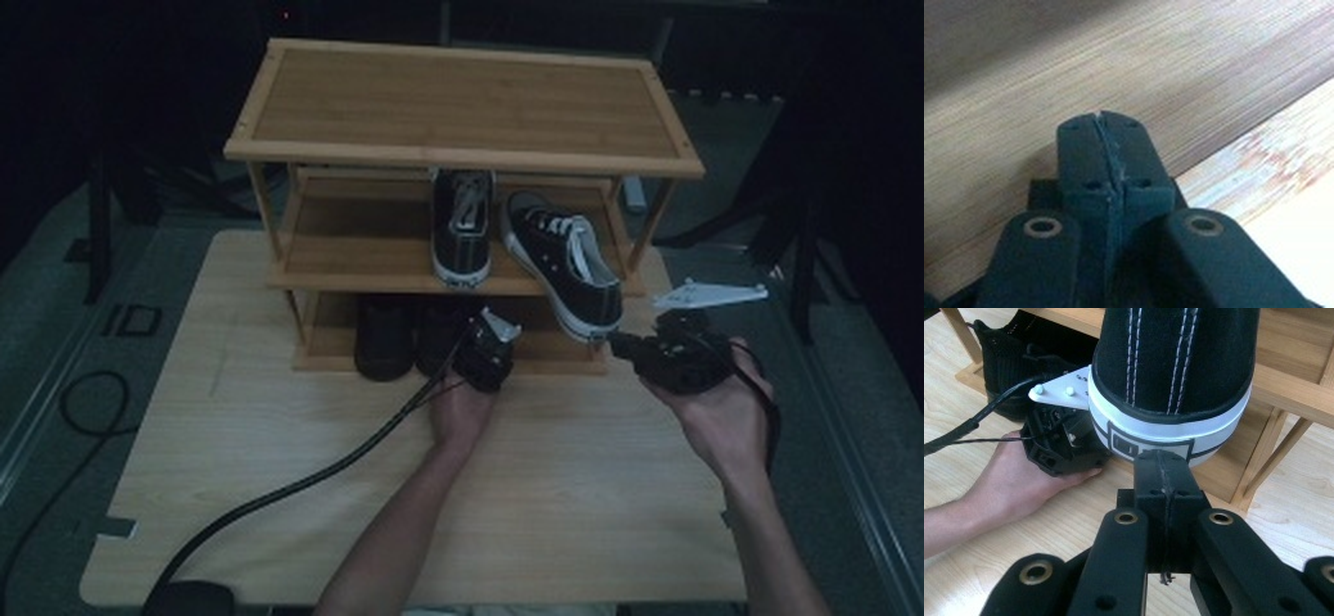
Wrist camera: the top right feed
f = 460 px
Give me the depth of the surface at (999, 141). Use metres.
Roughly 0.121 metres from the viewpoint.
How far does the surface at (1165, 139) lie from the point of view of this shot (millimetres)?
Approximately 130 millimetres.
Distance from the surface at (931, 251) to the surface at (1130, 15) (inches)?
approx 3.8 inches
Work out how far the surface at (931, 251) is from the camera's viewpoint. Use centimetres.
Looks like 10.3 centimetres.
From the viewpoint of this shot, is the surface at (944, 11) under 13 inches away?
yes
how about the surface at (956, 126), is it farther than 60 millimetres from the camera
yes
